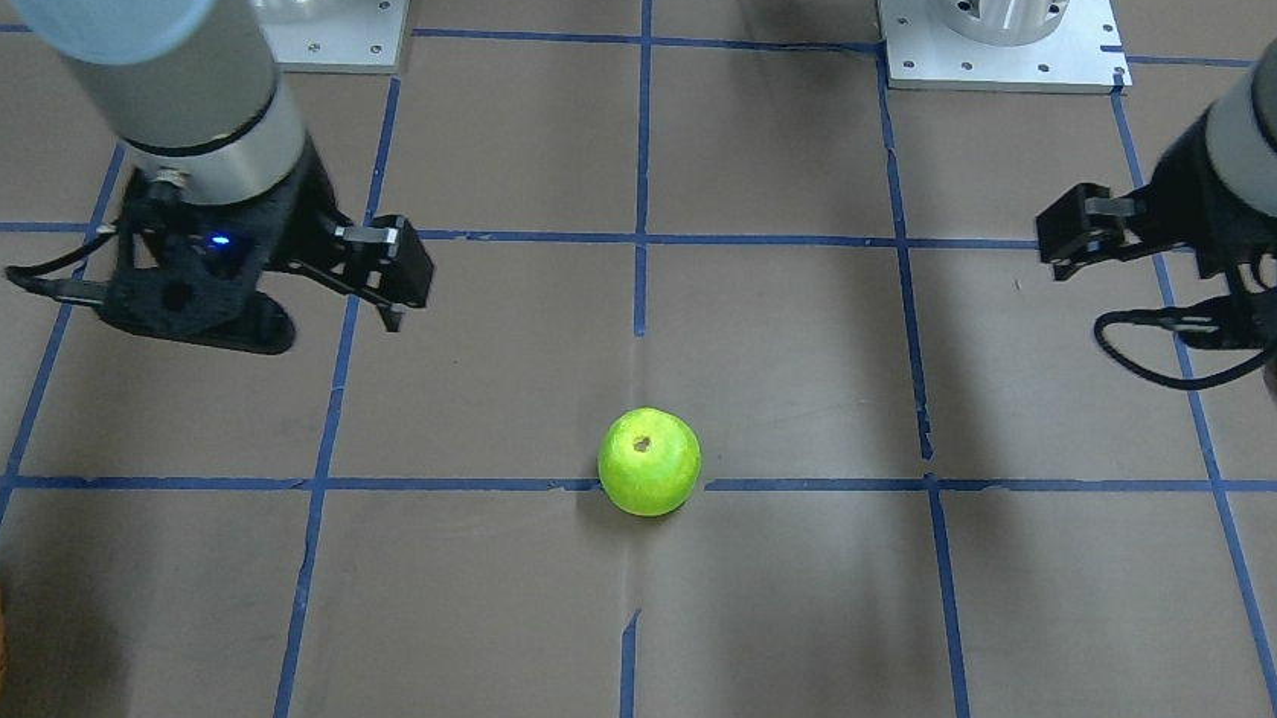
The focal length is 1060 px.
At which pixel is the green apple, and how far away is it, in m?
(649, 461), 0.791 m
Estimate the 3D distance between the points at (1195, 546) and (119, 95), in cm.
79.8
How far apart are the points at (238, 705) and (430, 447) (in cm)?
22.8
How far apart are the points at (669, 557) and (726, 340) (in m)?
0.198
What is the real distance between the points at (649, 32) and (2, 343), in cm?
65.1
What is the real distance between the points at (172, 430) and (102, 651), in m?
0.177
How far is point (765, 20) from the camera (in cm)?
110.6
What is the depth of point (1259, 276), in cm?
49.7
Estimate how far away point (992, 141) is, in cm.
105.1
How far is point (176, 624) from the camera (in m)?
0.782
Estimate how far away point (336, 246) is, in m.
0.563
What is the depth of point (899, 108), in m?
1.067
